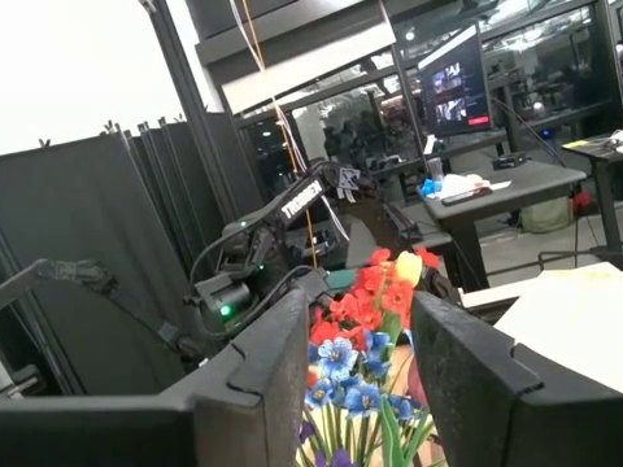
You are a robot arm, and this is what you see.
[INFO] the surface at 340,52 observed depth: 3.46 metres
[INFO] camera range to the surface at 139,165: 2.84 metres
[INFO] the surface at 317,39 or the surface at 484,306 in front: The surface at 484,306
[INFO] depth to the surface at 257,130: 3.62 metres
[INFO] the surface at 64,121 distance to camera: 2.57 metres
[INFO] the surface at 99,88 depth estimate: 2.81 metres
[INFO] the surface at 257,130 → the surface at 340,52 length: 0.95 metres
